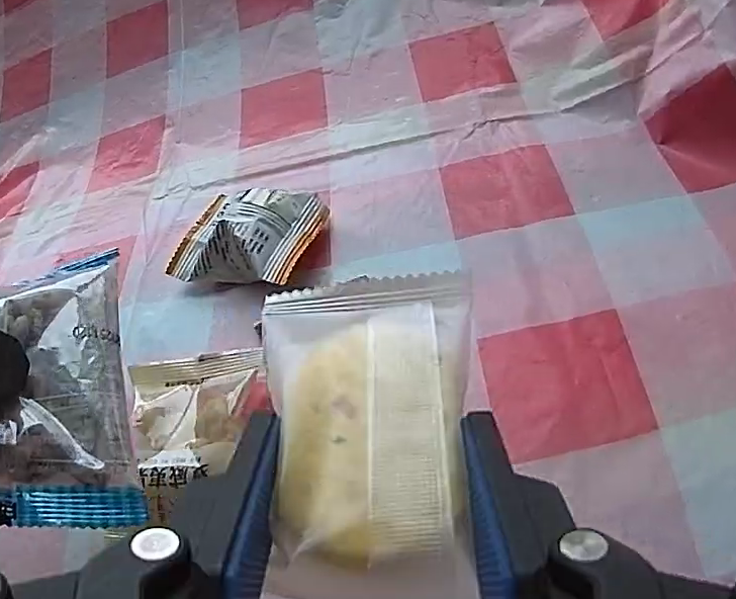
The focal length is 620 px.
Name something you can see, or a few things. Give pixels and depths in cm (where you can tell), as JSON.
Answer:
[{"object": "beige printed packet", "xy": [187, 414]}, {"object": "red-and-white checked plastic tablecloth", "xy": [667, 267], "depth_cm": 23.6}, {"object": "pale yellow cake", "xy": [369, 439], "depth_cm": 11.6}]

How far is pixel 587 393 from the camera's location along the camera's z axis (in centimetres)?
21.1

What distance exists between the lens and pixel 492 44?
1.151 feet

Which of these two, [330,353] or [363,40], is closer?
[330,353]

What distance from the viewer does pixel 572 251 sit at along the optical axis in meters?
0.25

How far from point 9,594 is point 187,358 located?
199 mm

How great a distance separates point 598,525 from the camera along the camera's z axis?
179mm

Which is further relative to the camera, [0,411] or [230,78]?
[230,78]

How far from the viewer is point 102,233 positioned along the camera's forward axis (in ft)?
1.12

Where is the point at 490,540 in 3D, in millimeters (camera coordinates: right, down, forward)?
(18, 36, 86)

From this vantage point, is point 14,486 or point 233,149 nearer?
point 14,486

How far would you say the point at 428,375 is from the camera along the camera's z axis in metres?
0.13

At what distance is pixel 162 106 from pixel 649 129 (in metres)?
0.31

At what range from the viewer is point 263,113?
37.3 centimetres

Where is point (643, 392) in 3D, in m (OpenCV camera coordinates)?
(0.097, 0.034, 0.205)

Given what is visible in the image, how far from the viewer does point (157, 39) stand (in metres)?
0.42

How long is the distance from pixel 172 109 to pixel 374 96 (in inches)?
5.67

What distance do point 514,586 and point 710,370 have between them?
0.540ft
